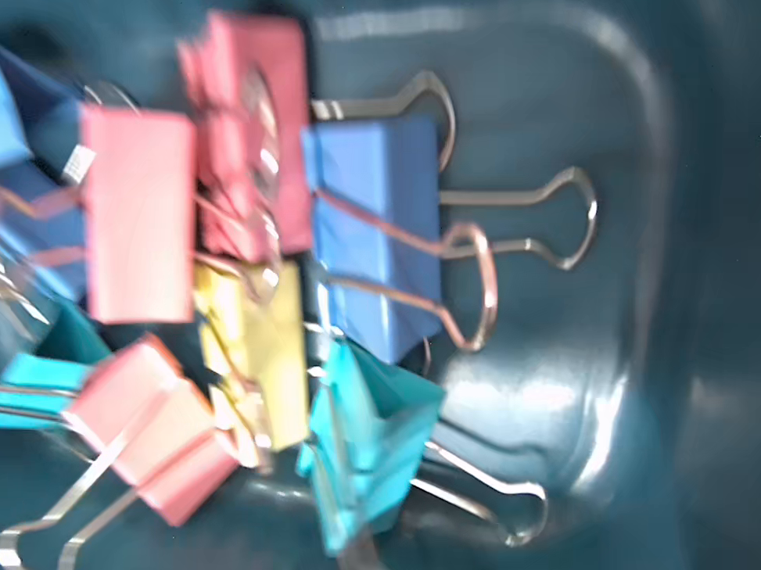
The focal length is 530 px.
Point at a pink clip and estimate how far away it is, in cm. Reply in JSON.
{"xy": [246, 59], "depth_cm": 12.9}
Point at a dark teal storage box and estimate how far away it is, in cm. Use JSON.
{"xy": [716, 40], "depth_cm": 9.6}
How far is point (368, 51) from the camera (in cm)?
13.5
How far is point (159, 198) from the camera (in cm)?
14.0
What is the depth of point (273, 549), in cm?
16.1
